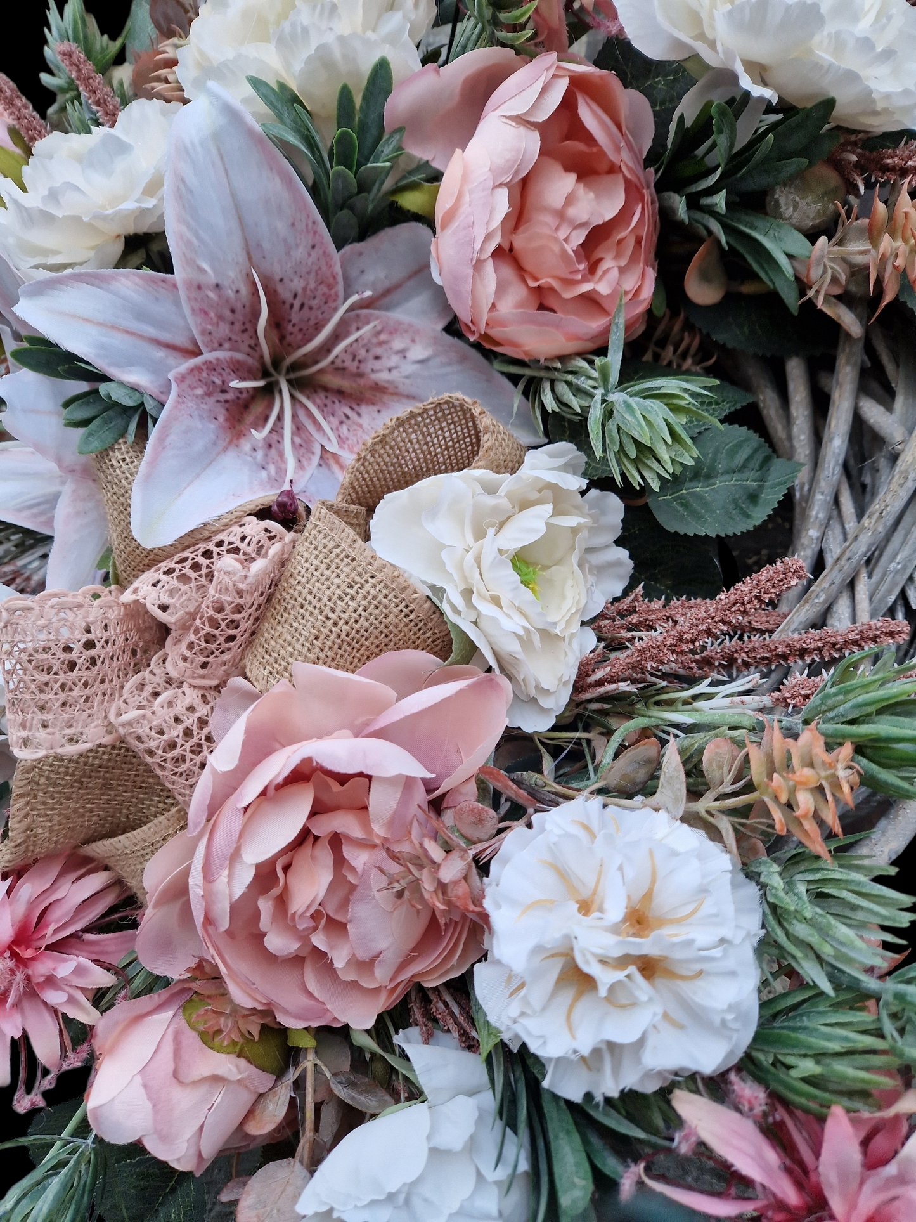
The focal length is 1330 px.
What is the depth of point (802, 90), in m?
0.373
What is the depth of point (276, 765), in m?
0.331
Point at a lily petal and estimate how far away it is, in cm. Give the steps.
Pixel: (243, 231)
Edges: (199, 97), (287, 353)
Apparent size = sqrt((287 - 199)^2 + (353 - 97)^2) = 271 px
Physical size ≈ 7.7 cm
Distance from the camera = focal length * physical size / apparent size = 1330 * 7.7 / 271 = 37.8 cm
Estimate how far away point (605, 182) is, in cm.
38.1
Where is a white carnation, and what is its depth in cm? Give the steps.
Pixel: (618, 950)
Edges: (535, 815), (701, 1072)
Apparent size = sqrt((701 - 535)^2 + (1072 - 815)^2) = 306 px
Physical size ≈ 7.1 cm
Distance from the camera = focal length * physical size / apparent size = 1330 * 7.1 / 306 = 30.9 cm
